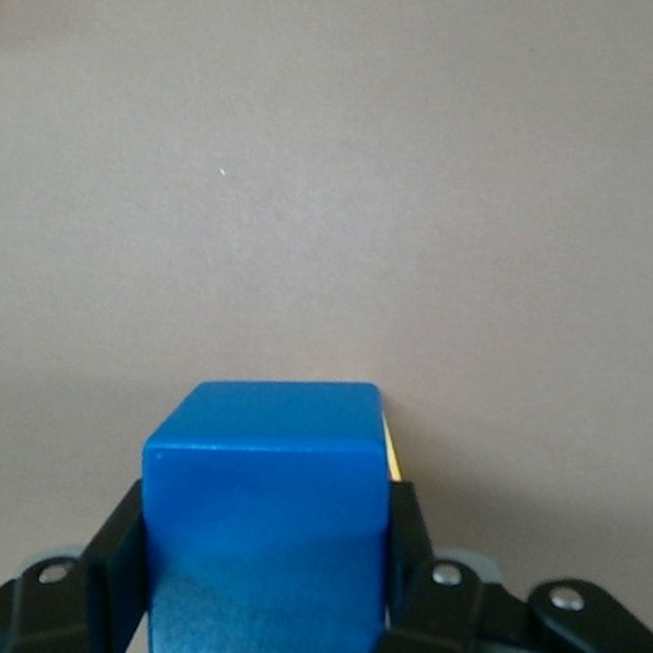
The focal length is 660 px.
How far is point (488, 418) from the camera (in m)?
0.29
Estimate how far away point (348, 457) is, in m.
0.13
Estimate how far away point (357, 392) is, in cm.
18.1
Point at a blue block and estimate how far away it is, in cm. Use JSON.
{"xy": [266, 474], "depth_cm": 12.8}
